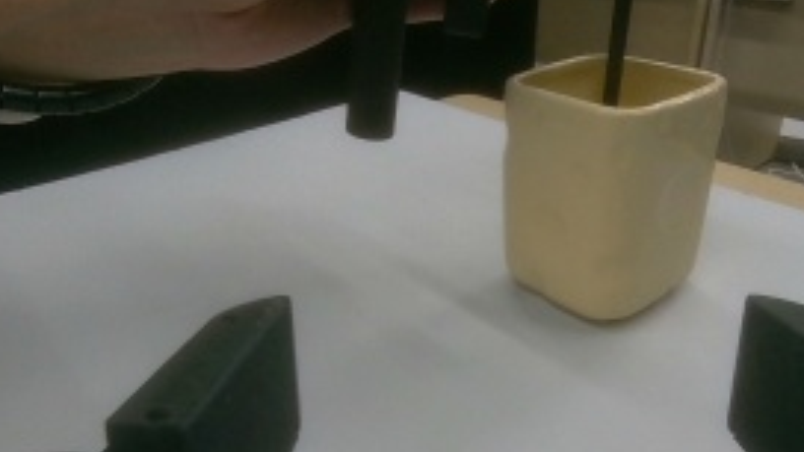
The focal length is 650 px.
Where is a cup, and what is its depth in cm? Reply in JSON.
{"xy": [607, 163], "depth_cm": 27.6}
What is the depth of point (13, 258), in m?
0.411
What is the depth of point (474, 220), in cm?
43.1
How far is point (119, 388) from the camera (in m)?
0.302
